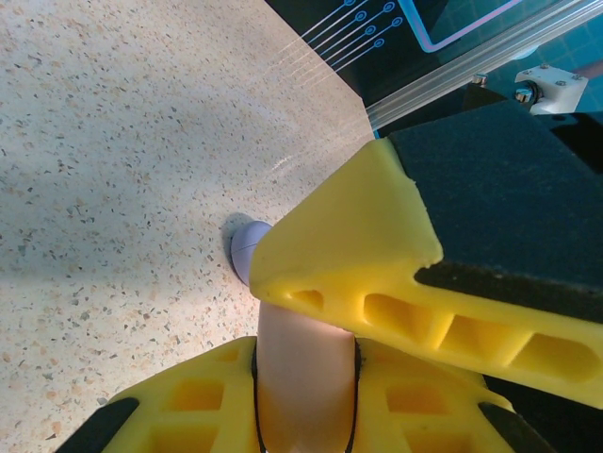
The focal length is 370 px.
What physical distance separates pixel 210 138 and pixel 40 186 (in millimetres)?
133

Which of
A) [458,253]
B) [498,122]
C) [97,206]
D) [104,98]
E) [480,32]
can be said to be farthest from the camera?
[480,32]

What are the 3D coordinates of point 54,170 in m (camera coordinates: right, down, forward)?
(-0.113, -0.025, 0.165)

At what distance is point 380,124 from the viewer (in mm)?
773

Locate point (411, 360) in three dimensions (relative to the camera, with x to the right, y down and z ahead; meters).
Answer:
(0.022, 0.027, 0.075)

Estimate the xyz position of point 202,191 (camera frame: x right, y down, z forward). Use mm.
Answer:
(-66, -23, 243)

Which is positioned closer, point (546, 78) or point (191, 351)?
point (546, 78)

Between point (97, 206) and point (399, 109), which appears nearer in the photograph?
point (97, 206)

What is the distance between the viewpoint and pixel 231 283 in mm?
235

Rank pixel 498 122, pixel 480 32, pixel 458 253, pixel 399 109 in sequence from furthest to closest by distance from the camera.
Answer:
1. pixel 399 109
2. pixel 480 32
3. pixel 498 122
4. pixel 458 253

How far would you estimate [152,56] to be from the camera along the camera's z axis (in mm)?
250

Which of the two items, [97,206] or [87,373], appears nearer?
[87,373]

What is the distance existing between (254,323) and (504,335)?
0.661 feet

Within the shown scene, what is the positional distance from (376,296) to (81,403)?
13.8 cm

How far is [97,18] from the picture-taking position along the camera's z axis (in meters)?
0.221

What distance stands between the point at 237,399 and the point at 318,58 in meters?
0.608

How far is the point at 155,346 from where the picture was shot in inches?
6.92

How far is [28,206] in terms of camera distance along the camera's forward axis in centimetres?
15.1

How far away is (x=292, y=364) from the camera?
0.067m

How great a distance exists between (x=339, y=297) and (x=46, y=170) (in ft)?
0.530

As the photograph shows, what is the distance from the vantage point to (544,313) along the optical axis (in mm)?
48

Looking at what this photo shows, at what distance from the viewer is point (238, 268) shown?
0.235 m

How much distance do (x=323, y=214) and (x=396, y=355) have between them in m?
0.034
